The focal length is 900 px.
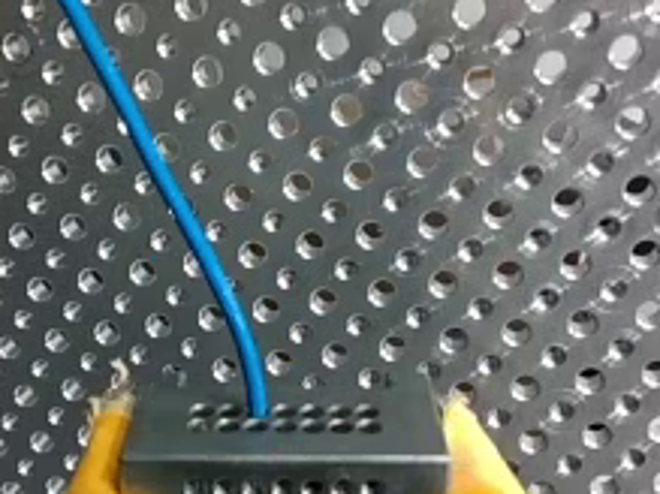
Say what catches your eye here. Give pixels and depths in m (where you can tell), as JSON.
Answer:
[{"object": "blue cable", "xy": [155, 152]}, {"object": "black connector", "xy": [284, 450], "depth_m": 0.112}]

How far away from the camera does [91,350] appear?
321mm

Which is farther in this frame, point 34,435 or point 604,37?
point 34,435

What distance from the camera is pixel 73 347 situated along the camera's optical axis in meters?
0.321

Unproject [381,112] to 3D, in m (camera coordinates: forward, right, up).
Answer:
(0.280, 0.015, 0.040)

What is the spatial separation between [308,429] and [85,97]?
20.6cm

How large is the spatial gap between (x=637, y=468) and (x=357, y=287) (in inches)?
4.38

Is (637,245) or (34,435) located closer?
(637,245)

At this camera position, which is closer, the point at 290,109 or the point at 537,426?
the point at 290,109

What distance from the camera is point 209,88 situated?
0.934 feet

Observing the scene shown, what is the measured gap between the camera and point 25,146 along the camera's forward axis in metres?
0.304

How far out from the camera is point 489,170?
28.1cm

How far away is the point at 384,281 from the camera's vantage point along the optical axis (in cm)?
30.0

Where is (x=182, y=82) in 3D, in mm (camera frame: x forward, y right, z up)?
(285, -46, 51)

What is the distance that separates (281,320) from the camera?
0.306 meters

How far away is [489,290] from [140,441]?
0.195 meters

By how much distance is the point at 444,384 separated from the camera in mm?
305

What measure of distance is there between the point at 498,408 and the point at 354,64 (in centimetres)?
12.3
